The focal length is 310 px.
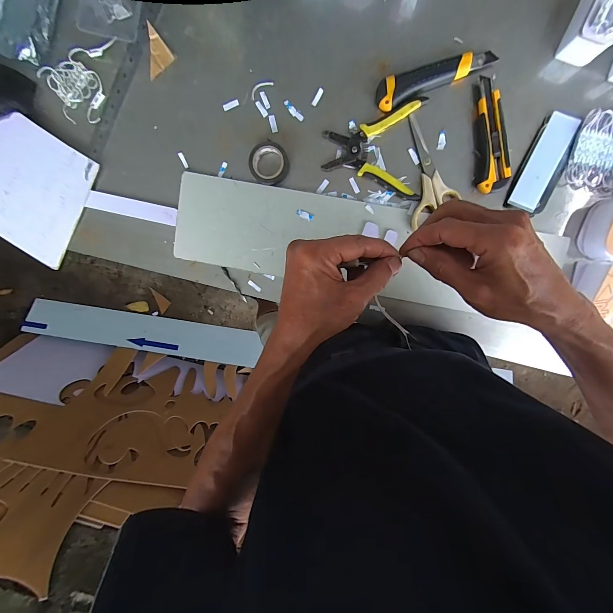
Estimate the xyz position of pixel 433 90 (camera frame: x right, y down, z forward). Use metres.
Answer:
(0.184, -0.314, 0.449)

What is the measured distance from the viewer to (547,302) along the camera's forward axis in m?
0.23

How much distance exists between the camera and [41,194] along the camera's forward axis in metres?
0.51

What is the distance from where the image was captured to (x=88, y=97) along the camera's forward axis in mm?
492

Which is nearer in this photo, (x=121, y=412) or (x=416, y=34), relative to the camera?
(x=416, y=34)

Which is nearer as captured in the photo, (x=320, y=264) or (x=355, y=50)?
(x=320, y=264)

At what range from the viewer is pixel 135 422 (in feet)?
3.37

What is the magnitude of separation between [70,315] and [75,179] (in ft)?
3.73

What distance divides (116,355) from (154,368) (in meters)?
0.16

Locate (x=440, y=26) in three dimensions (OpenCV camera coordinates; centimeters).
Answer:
(19.5, -40.6, 44.8)

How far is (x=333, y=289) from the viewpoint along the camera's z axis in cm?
24.7

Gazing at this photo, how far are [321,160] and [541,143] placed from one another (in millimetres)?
318

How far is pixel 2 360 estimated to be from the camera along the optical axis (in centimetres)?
122.0

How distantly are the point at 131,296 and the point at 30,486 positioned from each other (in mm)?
762

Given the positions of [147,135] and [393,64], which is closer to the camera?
[393,64]

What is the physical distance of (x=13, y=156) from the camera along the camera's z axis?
510mm

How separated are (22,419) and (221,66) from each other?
120.9cm

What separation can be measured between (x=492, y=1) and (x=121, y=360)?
4.739 ft

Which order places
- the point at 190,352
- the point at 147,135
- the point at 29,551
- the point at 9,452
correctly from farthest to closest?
the point at 190,352
the point at 9,452
the point at 29,551
the point at 147,135

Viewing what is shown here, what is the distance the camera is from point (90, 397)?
1109 millimetres

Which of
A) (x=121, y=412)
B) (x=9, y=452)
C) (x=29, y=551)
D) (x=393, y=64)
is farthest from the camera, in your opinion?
(x=121, y=412)

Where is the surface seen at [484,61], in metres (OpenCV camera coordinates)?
(0.251, -0.346, 0.435)

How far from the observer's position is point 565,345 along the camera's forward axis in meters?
0.25
